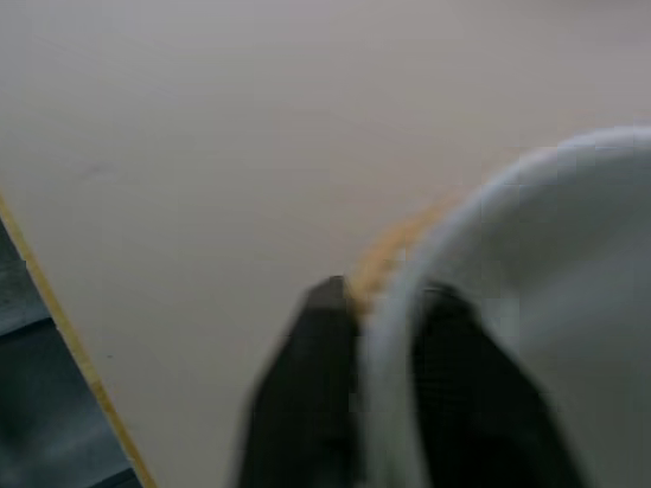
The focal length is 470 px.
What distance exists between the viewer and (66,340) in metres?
0.14

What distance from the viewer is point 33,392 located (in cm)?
80.2

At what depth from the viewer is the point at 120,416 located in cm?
13.8

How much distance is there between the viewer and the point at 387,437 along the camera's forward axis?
0.06m

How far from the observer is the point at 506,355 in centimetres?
6.6

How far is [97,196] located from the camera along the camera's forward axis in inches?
5.39

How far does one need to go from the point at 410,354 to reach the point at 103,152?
0.11 meters

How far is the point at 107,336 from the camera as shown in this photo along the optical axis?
0.452 feet

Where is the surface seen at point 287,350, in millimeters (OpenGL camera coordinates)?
(-5, -15, -67)

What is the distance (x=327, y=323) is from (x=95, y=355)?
0.10 metres

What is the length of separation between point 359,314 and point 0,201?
120 mm

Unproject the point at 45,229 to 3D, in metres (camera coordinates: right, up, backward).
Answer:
(-0.082, 0.004, -0.136)

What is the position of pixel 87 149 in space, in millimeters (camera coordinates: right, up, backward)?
(-70, 28, -136)

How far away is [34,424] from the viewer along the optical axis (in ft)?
2.68

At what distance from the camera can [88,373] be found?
0.452ft
